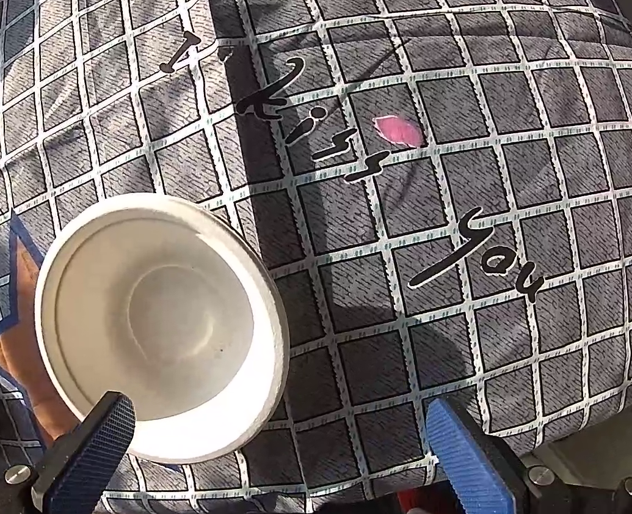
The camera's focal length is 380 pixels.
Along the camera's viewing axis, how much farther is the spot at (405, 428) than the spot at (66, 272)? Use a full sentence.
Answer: Compared with the spot at (66, 272), the spot at (405, 428) is farther from the lens by 3.6 cm.
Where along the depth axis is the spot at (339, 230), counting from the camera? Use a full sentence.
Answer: The camera is separated from the spot at (339, 230) by 19.1 cm.
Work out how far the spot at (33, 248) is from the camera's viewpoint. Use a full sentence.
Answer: Seen from the camera, the spot at (33, 248) lies at a depth of 19.5 cm.
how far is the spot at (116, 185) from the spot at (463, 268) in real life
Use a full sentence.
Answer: The 3D distance between the spot at (463, 268) and the spot at (116, 185) comes to 19.4 cm.
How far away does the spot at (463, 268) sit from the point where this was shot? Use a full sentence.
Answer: The scene depth at the spot at (463, 268) is 18.9 cm.
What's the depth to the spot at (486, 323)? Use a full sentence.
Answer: The spot at (486, 323) has a depth from the camera of 19.2 cm.
